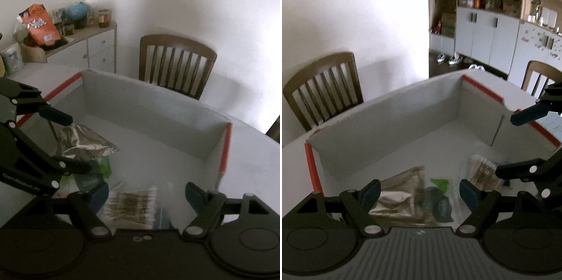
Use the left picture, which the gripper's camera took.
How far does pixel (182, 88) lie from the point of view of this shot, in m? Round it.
About 1.01 m.
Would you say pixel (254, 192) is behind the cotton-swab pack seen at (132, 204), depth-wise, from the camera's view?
Yes.
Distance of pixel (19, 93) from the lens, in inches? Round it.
6 in from the camera.
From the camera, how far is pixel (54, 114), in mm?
About 188 mm from the camera.
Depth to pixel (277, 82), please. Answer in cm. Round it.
Maybe 68 cm.
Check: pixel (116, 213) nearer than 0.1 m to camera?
No.
